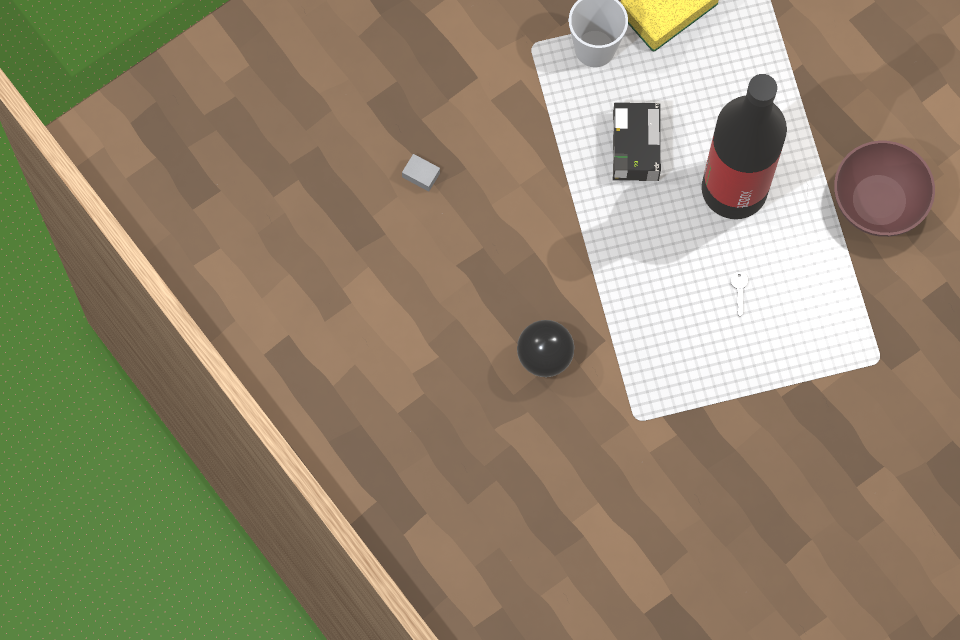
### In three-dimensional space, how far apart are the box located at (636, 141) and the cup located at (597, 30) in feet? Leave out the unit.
0.5

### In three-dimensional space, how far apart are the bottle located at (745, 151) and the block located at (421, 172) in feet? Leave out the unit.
1.3

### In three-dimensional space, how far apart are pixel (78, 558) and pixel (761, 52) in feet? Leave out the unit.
3.9

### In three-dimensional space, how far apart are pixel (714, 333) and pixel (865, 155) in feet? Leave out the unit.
0.9

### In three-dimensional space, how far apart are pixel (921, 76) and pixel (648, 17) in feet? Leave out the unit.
1.1

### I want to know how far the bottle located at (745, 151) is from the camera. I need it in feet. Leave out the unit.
9.5

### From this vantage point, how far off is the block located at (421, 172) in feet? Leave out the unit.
10.1

